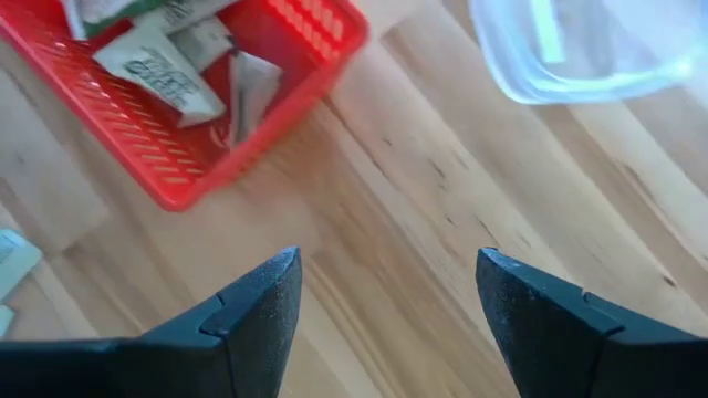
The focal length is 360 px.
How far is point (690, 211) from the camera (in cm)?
19.6
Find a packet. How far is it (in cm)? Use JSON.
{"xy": [141, 56], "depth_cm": 18.6}
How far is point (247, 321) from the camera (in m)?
0.07
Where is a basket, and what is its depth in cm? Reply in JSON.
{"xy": [303, 33], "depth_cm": 19.5}
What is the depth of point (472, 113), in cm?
20.2
